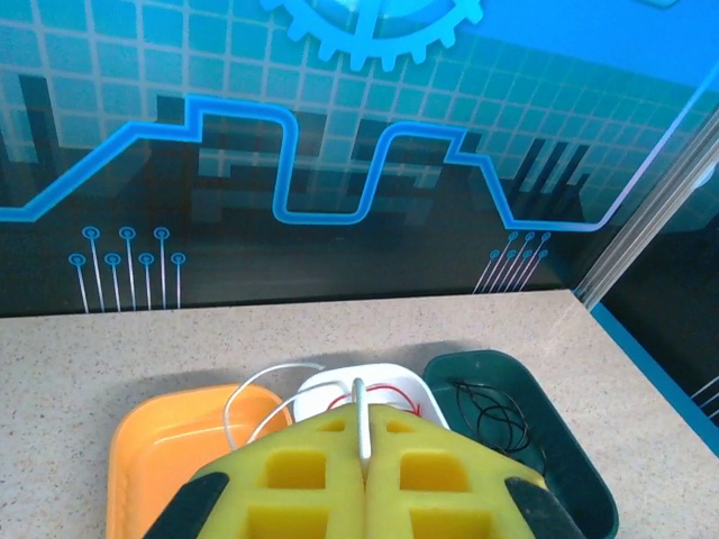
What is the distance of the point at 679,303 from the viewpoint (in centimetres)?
75.5

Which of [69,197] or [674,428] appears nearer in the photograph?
[69,197]

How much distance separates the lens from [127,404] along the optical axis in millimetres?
479

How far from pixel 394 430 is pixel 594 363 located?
0.771m

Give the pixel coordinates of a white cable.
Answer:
(362, 421)

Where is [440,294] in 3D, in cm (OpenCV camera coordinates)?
(14.3, 4.6, 77.2)

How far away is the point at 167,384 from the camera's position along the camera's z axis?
51.0 cm

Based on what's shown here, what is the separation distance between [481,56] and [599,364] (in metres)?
0.537

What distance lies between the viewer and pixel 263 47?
0.422m

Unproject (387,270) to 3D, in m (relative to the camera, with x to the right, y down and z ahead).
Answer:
(0.043, 0.002, 0.686)

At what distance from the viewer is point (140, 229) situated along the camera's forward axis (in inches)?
19.94

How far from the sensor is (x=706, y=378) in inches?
28.28

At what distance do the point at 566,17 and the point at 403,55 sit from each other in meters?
0.200

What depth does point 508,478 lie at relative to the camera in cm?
6.2

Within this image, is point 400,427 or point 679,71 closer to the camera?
point 400,427

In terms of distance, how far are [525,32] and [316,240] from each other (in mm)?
357

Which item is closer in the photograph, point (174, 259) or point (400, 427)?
point (400, 427)

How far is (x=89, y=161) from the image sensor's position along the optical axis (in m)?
0.439
